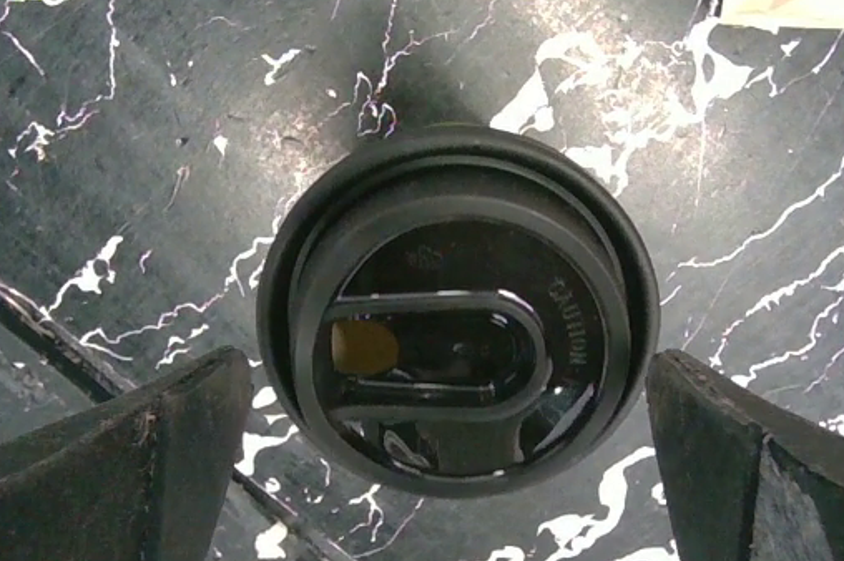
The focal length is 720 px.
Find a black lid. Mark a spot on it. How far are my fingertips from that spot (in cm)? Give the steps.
Where the fingertips would meet: at (443, 363), depth ≈ 14.9 cm
Black lid: at (457, 282), depth ≈ 14.5 cm
Forward = object depth − fingertip depth = 14.5 − 14.9 = -0.4 cm
Right of the fingertips ≈ 0.3 cm
Down from the fingertips ≈ -1.7 cm
Straight-line distance = √(forward² + right² + down²) = √((-0.4)² + 0.3² + (-1.7)²) = 1.8 cm
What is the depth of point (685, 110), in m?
0.26
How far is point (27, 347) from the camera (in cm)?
27.6
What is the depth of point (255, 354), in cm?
28.0
